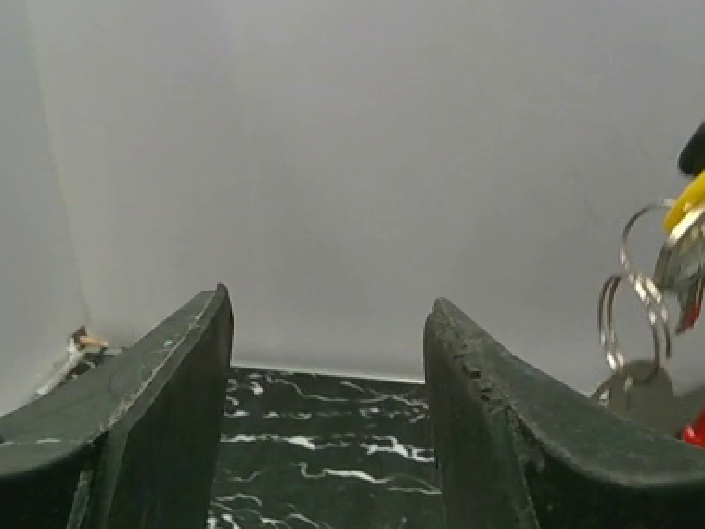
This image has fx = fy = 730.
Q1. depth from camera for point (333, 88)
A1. 27.7 in

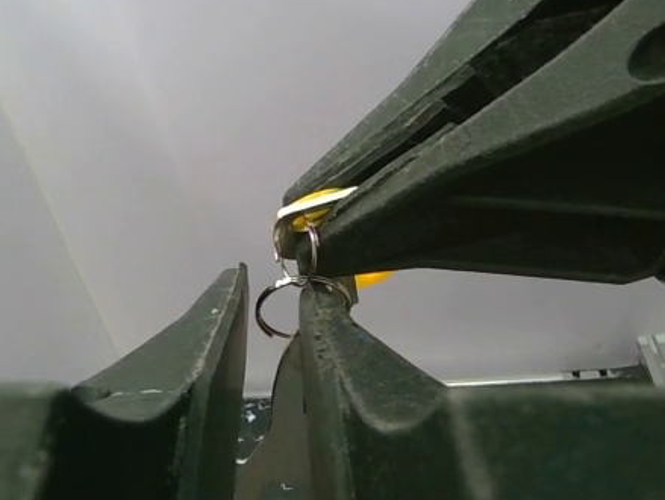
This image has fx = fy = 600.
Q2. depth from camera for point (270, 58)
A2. 25.4 in

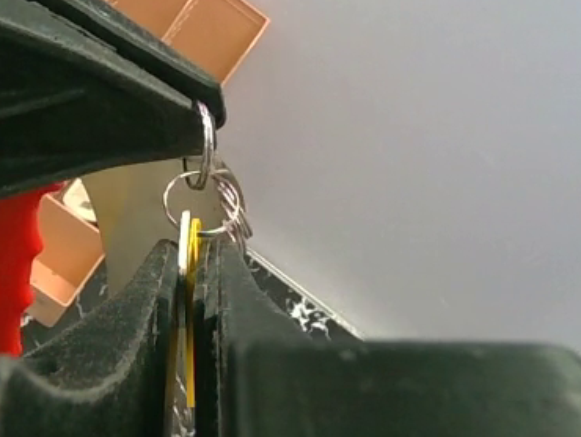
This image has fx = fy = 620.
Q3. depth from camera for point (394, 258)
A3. 33.9 in

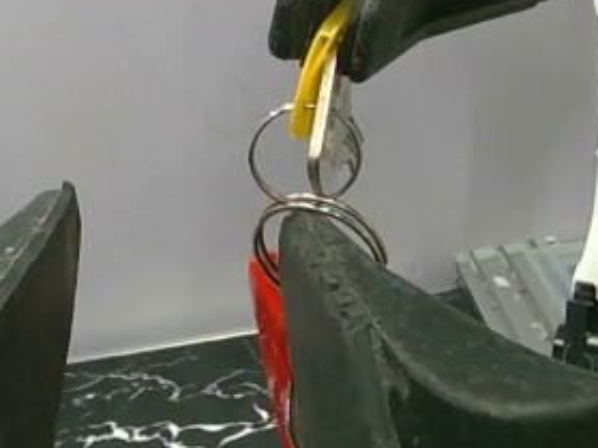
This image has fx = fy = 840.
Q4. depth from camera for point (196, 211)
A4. 31.0 in

